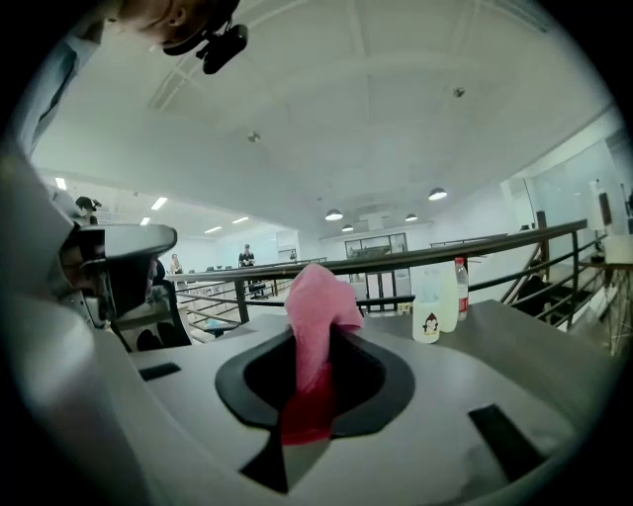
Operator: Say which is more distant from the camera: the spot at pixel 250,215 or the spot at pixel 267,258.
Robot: spot at pixel 267,258
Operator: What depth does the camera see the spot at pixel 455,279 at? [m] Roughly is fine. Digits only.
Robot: 0.4
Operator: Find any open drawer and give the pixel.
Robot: No open drawer in view
